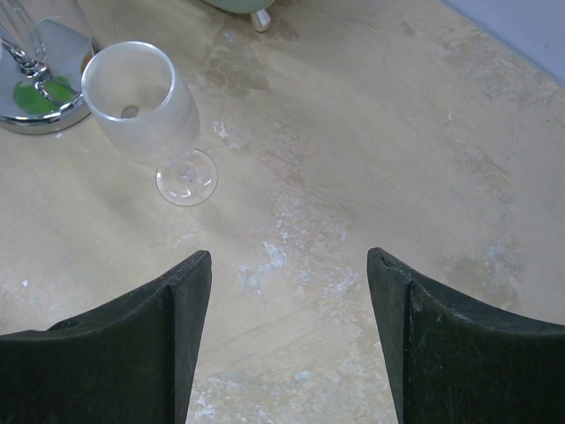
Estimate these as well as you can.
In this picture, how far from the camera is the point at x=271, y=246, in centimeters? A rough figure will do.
38 centimeters.
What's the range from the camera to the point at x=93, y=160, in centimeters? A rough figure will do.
39 centimeters.
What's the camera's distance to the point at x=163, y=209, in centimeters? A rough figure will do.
38 centimeters.
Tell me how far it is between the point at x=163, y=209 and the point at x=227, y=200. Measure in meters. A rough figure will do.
0.07 meters.
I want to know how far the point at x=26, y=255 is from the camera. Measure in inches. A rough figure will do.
14 inches.
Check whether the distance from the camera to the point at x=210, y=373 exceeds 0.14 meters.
Yes.
